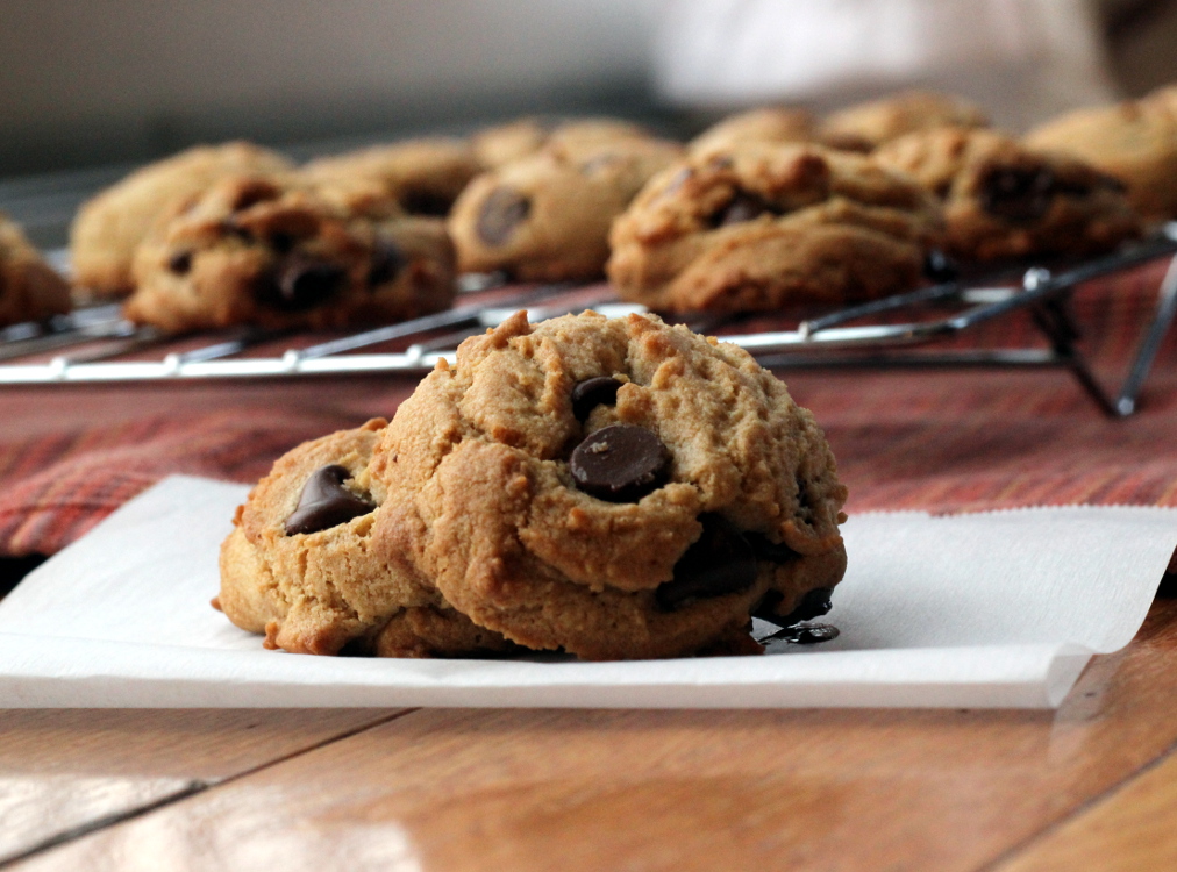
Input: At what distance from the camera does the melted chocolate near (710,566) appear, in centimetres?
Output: around 23.8 centimetres
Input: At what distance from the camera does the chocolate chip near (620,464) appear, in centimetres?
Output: around 23.8 centimetres
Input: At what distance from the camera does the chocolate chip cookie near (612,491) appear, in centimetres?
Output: around 23.7 centimetres
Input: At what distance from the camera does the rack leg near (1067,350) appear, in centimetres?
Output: around 39.4 centimetres
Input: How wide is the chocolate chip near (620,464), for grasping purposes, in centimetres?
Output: around 1.0 centimetres
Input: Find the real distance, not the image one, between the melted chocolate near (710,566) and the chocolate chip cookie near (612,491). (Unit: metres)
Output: around 0.013 metres
